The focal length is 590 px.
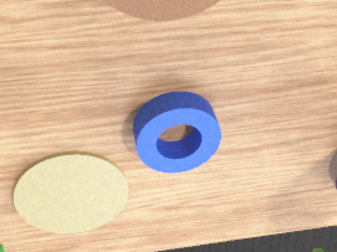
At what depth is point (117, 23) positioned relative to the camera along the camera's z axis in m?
0.35

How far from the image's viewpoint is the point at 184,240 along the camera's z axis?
0.50m

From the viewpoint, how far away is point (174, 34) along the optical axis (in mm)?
367

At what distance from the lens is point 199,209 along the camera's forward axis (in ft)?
1.58

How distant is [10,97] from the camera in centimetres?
37.6

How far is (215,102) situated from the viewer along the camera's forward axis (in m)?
0.41

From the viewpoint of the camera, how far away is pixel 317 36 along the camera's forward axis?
1.274 feet
